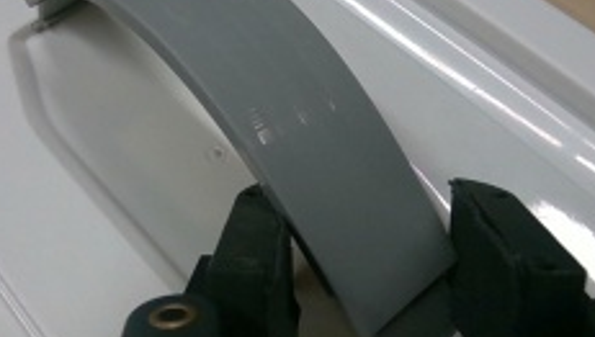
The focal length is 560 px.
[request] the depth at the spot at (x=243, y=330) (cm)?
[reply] 7.4
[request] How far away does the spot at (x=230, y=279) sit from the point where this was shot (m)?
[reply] 0.074
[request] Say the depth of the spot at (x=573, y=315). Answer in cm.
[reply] 7.3
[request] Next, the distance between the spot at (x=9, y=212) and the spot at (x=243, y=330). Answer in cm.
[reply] 13.9
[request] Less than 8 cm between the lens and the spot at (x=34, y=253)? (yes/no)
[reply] No
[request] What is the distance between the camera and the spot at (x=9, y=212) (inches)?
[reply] 7.2
